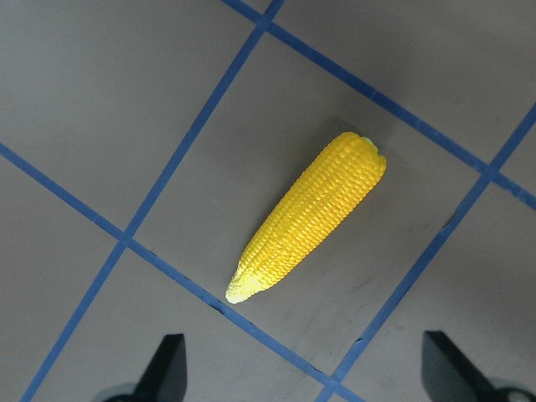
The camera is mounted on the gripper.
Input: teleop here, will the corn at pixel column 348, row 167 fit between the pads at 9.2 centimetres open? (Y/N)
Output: Y
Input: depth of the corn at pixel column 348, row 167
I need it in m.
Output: Approximately 0.301 metres.
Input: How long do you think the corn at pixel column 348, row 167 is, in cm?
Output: Maybe 18.1 centimetres.
